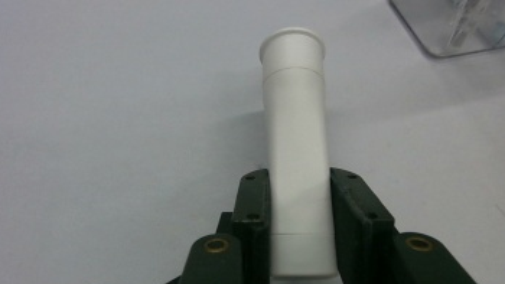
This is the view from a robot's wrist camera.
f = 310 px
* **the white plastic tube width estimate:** 0.016 m
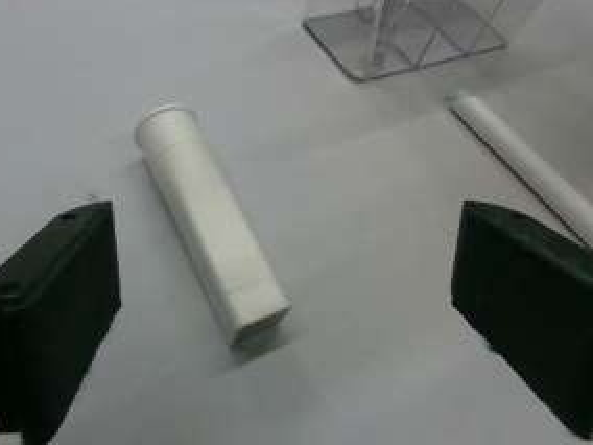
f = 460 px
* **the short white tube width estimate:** 0.023 m
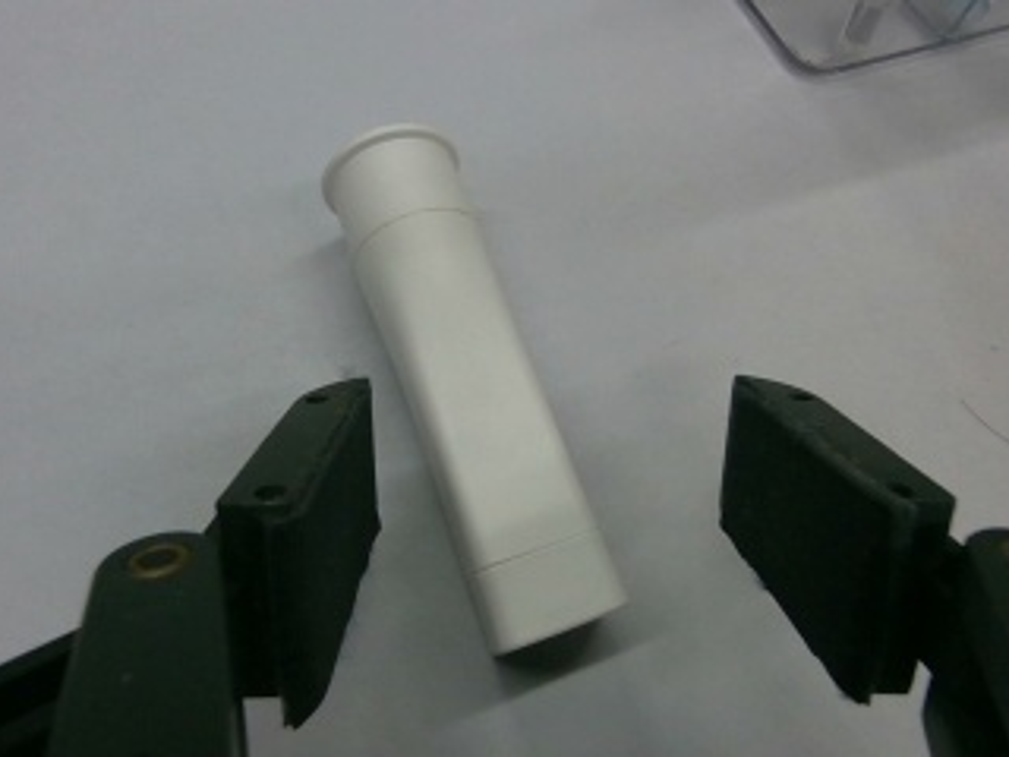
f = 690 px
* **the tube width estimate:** 0.020 m
